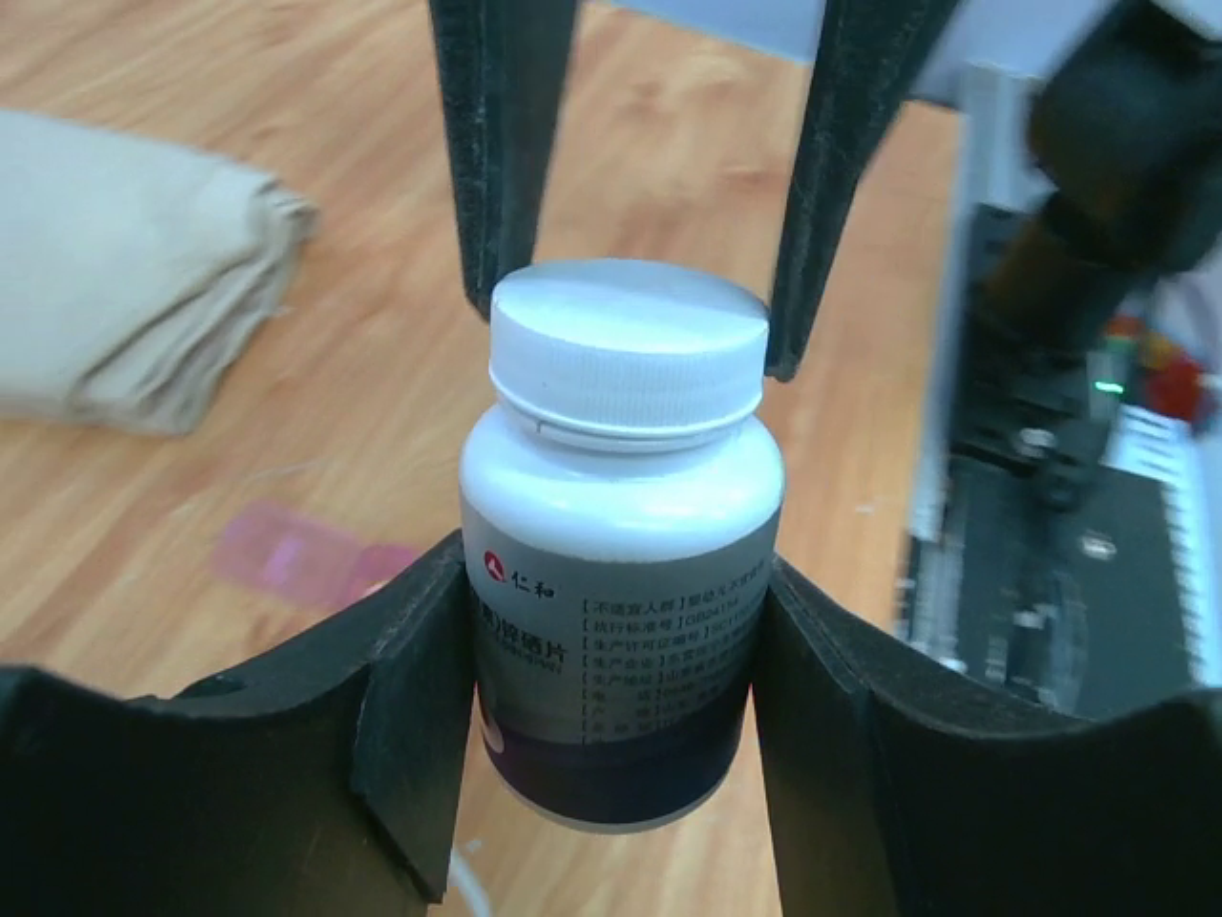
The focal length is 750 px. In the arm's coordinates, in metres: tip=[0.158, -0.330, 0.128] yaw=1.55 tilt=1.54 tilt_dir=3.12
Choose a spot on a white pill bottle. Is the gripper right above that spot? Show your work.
White pill bottle: at (621, 554)
Spot straight below the gripper: (619, 558)
Error right in the image ≈ -0.004 m
Error up in the image ≈ -0.029 m
Image right, in the arm's axes = (cos(yaw), sin(yaw)) = (cos(1.55), sin(1.55)) = (0.021, 1.000)
Image up, in the arm's axes = (-sin(yaw), cos(yaw)) = (-1.000, 0.021)
Move = error right × image right + error up × image up = -0.004 × (0.021, 1.000) + (-0.029) × (-1.000, 0.021) = (0.029, -0.005) m
New position = tip + move = (0.158, -0.330) + (0.029, -0.005) = (0.187, -0.335) m
Distance to move = √(0.029² + (-0.005)²) = 0.029 m
Lined up (within 0.02 m)? 0.029 ≥ 0.02, so no
